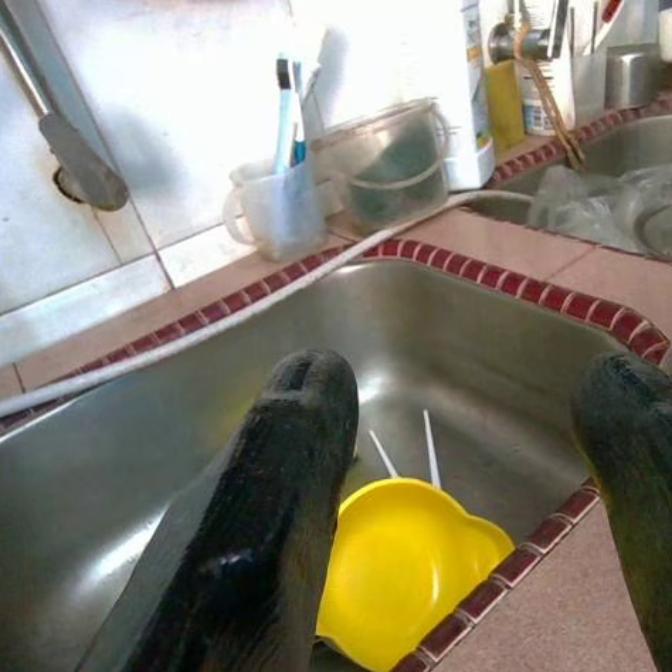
Does the cup have a width smaller than 5 cm? True or false?
false
Answer down or up: on screen, which way is the yellow bowl near (x=411, y=553) from the cup?
down
For a robot that picked up the cup, which way would it carry it to reach the yellow bowl near (x=411, y=553), left or right in the frame?
right
